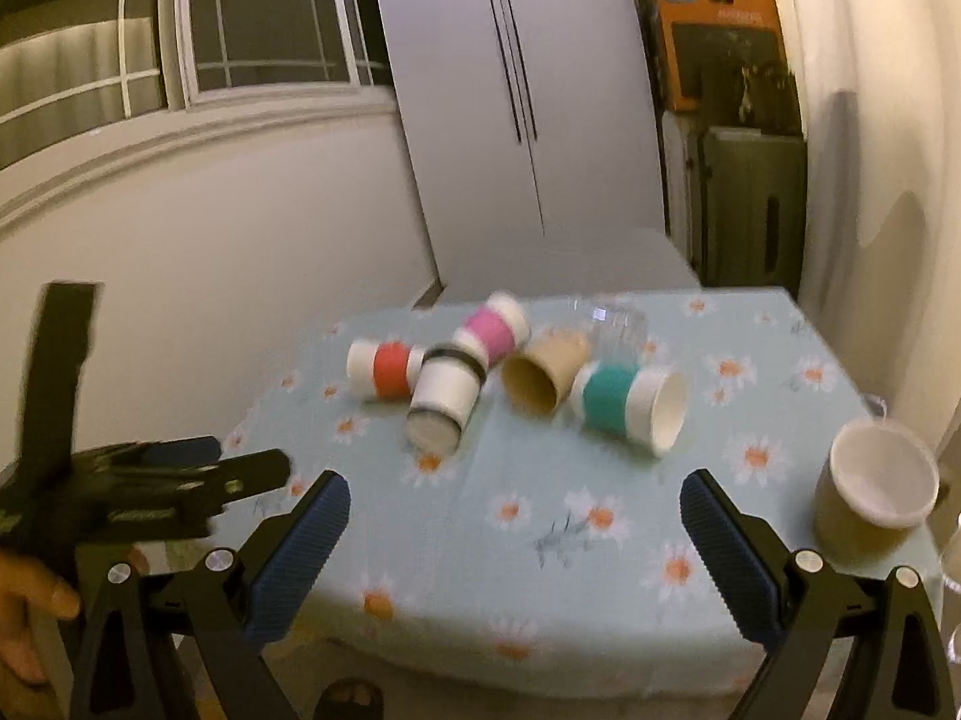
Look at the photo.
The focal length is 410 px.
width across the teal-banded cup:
6 cm
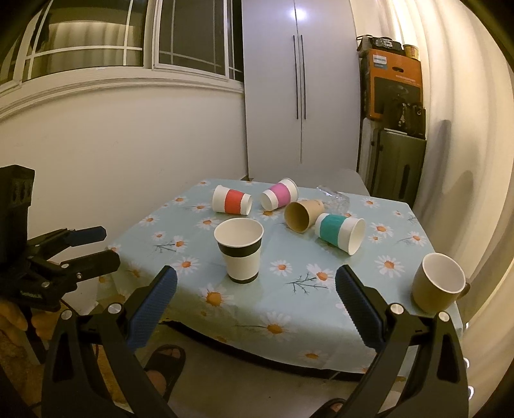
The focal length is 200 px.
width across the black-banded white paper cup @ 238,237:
6 cm
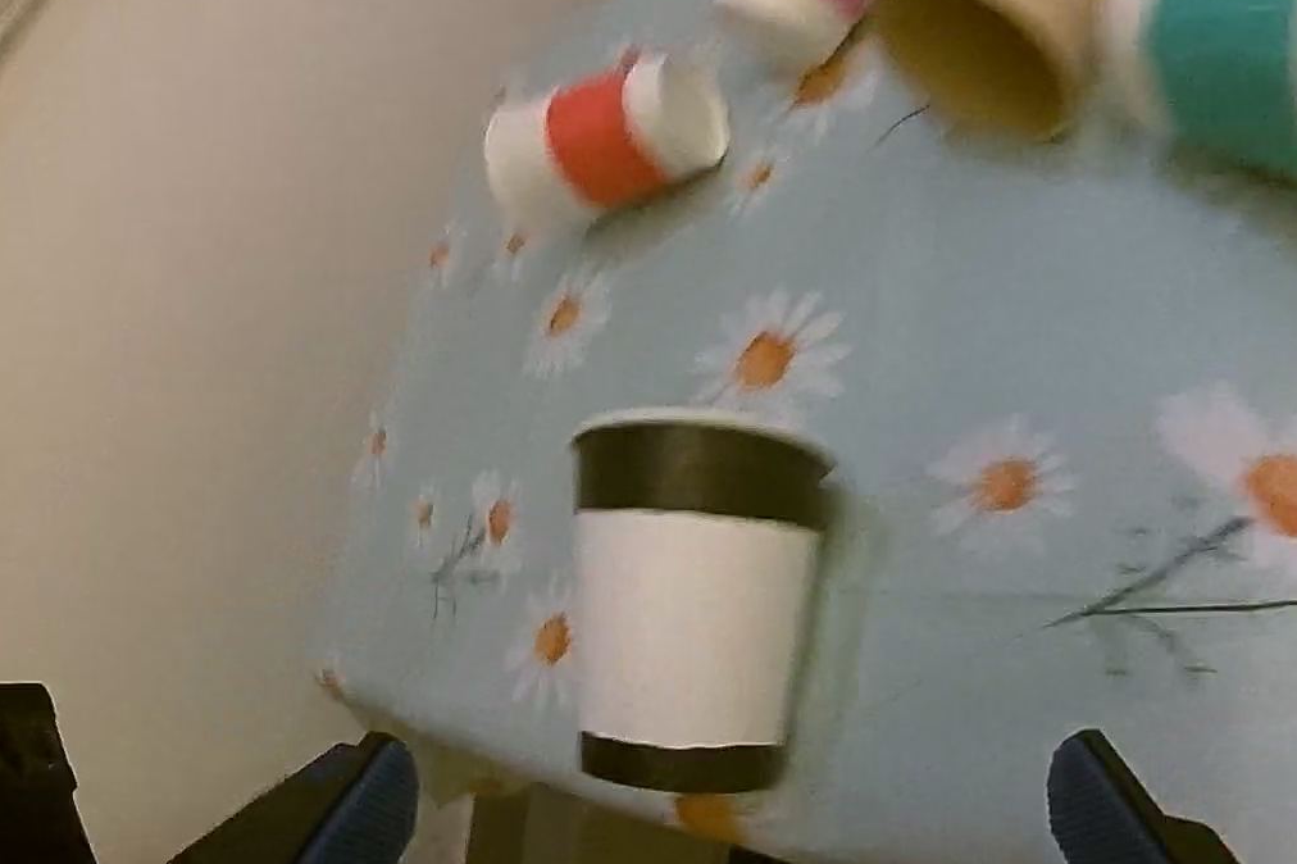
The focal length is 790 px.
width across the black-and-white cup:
6 cm
